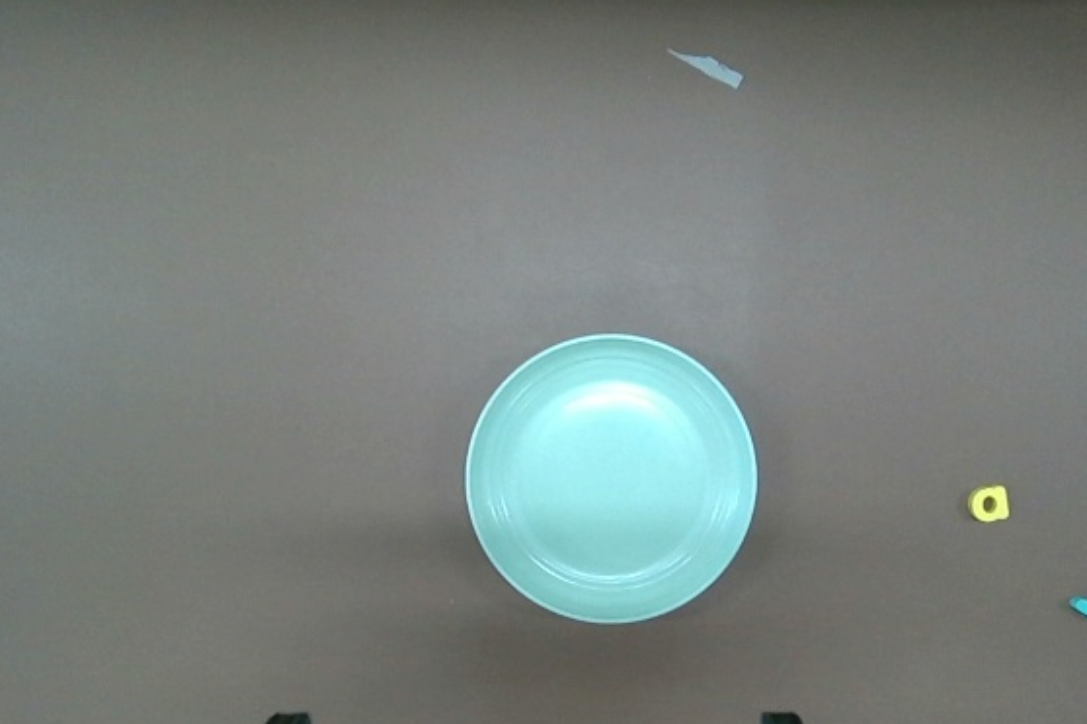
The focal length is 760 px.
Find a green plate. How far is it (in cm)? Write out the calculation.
Position in the image: (611, 465)
Edges: (467, 478), (756, 478)
Span in pixels = 756 - 467 = 289 px
Actual span ≈ 19.7 cm
Distance from the camera = focal length * actual span / span in pixels = 760 * 19.7 / 289 = 51.8 cm
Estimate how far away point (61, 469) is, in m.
0.544
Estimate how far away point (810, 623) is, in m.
0.545
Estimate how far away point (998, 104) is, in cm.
52.1
